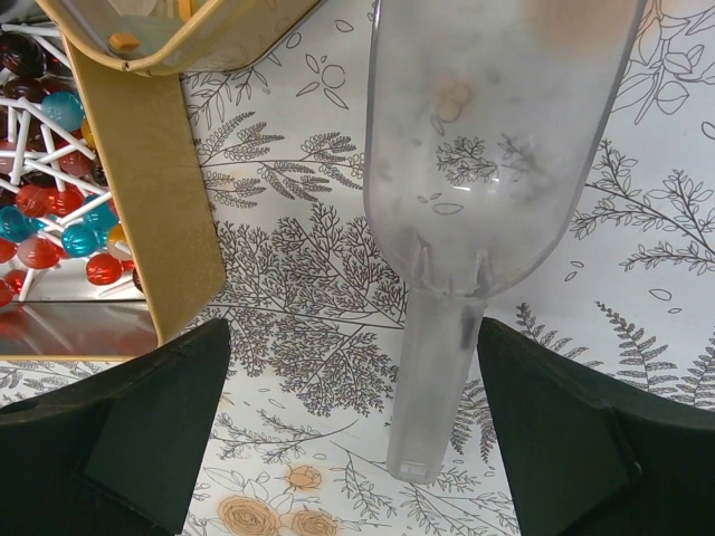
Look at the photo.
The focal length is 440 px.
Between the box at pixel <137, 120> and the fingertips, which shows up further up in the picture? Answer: the box at pixel <137, 120>
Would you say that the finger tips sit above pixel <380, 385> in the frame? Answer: yes
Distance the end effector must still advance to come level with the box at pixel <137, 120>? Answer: 43 millimeters
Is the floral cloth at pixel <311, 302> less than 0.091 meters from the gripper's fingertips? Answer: yes
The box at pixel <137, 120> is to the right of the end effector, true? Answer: no
